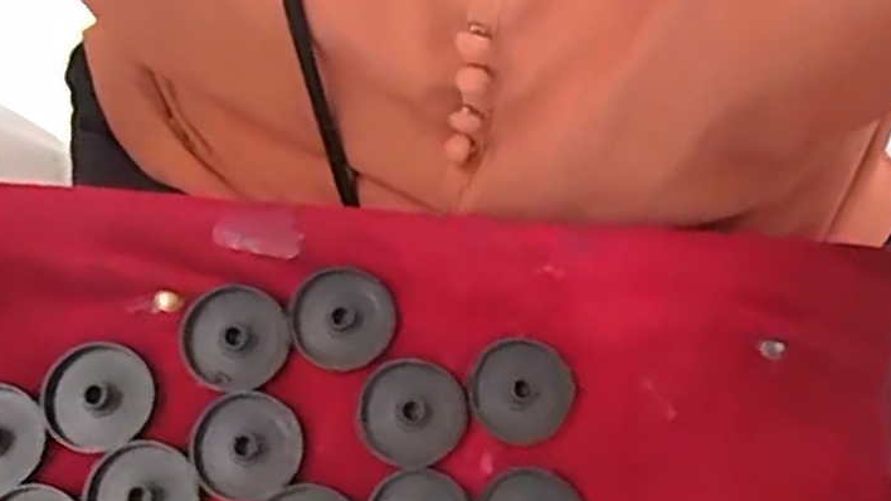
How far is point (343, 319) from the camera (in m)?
0.314
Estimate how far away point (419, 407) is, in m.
0.307
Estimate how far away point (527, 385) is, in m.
0.314
